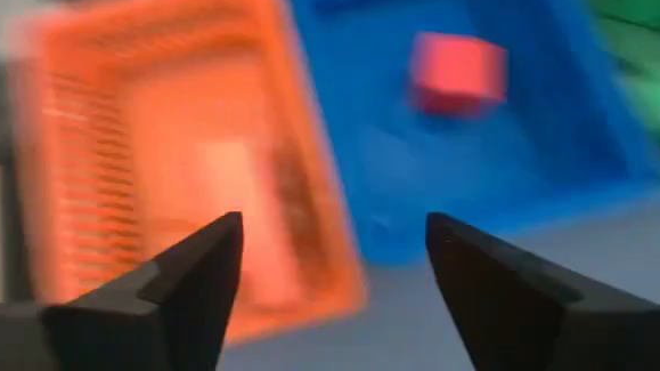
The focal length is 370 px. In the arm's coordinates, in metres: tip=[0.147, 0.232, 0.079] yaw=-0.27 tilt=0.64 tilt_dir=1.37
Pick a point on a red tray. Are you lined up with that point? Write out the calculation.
Red tray: at (161, 166)
Where the gripper would land if it went straight down: (331, 244)
Offset right in the picture ≈ -0.090 m
Offset up in the picture ≈ 0.045 m
Picture right, in the arm's axes = (cos(yaw), sin(yaw)) = (cos(-0.27), sin(-0.27)) = (0.964, -0.267)
Picture up, in the arm's axes = (-sin(yaw), cos(yaw)) = (0.267, 0.964)
Move = offset right × picture right + offset up × picture up = -0.090 × (0.964, -0.267) + 0.045 × (0.267, 0.964) = (-0.075, 0.067) m
New position = tip + move = (0.147, 0.232) + (-0.075, 0.067) = (0.072, 0.299) m
Distance to move = √((-0.075)² + 0.067²) = 0.101 m
Lined up (within 0.02 m)? 0.101 ≥ 0.02, so no
